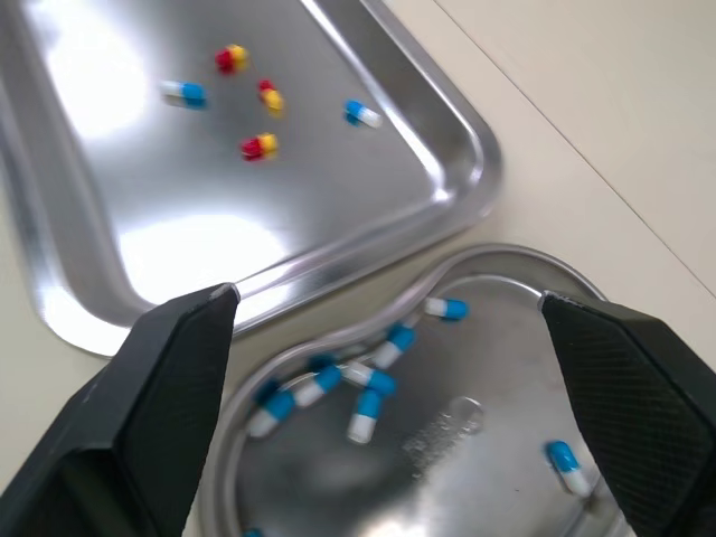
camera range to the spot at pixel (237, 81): 245 millimetres
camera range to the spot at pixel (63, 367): 168 millimetres
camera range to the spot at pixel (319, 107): 243 millimetres
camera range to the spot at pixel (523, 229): 222 millimetres
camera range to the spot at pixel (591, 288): 181 millimetres
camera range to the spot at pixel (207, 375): 80 millimetres
